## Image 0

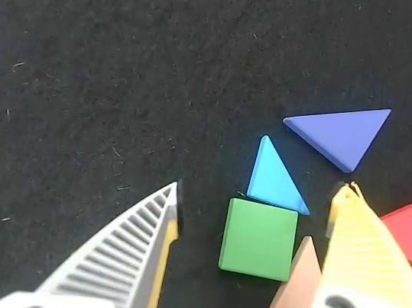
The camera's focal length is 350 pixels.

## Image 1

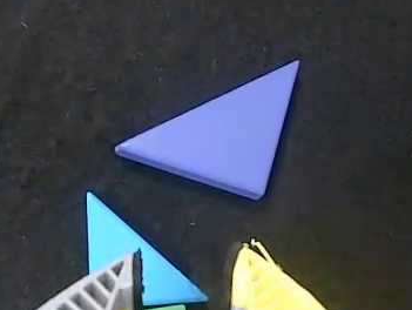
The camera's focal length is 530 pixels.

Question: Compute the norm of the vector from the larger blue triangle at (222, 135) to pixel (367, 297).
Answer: roughly 67 millimeters

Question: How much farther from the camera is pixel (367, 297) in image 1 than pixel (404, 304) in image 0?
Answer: 89 millimeters

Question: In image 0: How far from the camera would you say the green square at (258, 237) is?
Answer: roughly 176 millimeters

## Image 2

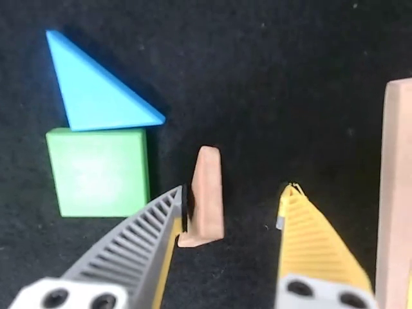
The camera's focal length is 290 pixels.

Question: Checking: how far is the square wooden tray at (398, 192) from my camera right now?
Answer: roughly 113 millimeters

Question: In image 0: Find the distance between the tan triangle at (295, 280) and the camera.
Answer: roughly 177 millimeters

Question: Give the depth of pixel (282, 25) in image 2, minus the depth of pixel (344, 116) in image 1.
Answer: -84 millimeters

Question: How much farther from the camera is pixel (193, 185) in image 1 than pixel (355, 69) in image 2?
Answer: 65 millimeters

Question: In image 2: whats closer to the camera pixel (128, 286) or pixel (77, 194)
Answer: pixel (128, 286)

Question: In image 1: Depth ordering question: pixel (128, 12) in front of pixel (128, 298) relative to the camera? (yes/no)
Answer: no

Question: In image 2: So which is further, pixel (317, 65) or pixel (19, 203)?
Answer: pixel (19, 203)

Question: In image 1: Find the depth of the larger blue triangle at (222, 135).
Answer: roughly 167 millimeters

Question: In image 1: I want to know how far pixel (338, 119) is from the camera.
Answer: roughly 183 millimeters

